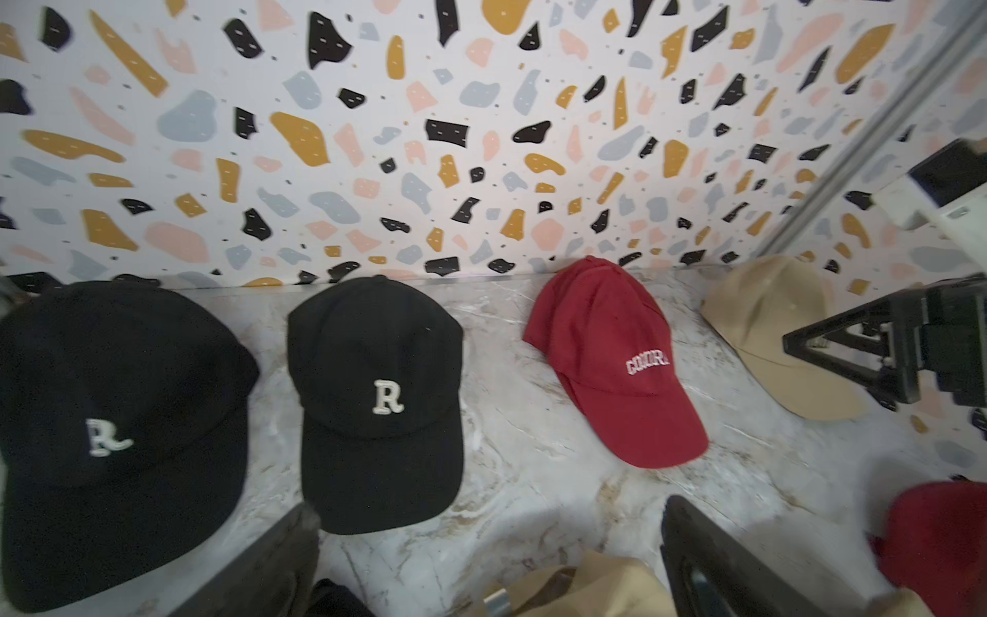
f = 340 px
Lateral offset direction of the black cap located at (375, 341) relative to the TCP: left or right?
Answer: Looks like left.
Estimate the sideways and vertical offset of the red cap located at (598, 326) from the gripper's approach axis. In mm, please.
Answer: You'd move 134 millimetres right and 107 millimetres down.
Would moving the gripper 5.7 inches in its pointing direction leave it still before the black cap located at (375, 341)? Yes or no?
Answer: Yes.
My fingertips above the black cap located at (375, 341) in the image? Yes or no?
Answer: No.
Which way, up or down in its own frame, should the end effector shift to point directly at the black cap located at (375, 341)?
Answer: It's down.
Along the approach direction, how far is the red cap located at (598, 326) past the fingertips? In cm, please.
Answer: 31 centimetres along the approach axis.
